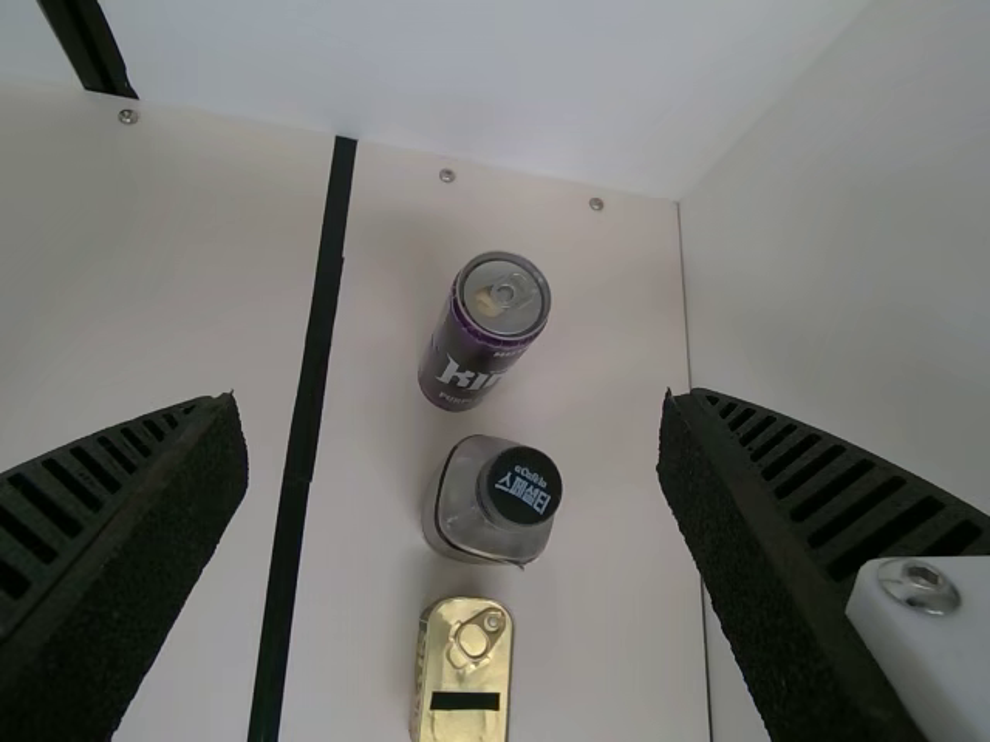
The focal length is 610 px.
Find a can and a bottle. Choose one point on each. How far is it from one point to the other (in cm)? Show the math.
Can: pixel (497, 309), depth ~ 33.6 cm
Bottle: pixel (497, 490), depth ~ 28.9 cm
Difference in the image plane ~ 9.0 cm
Depth difference = 33.6 - 28.9 = 4.7 cm
Straight-line distance = sqrt(difference in the image plane**2 + depth difference**2) = sqrt(9.0**2 + 4.7**2) = 10.2 cm
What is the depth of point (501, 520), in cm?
28.8
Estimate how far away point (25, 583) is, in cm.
6.5
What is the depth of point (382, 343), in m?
0.47
